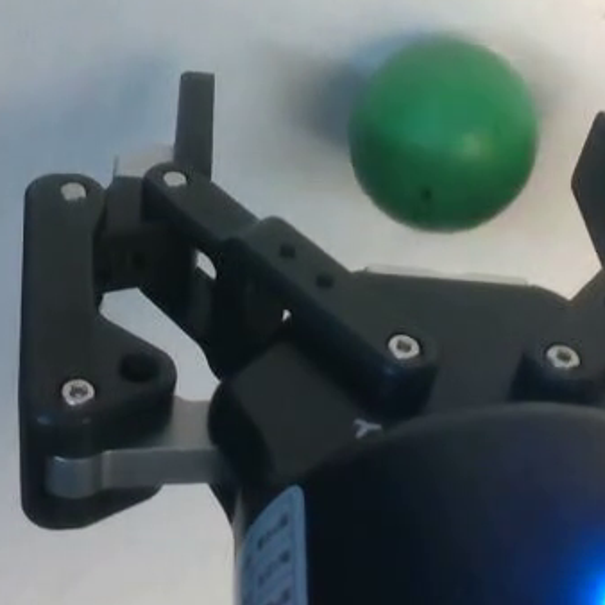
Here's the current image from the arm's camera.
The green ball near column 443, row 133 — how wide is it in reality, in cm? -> 4.1 cm
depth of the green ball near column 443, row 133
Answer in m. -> 0.232 m
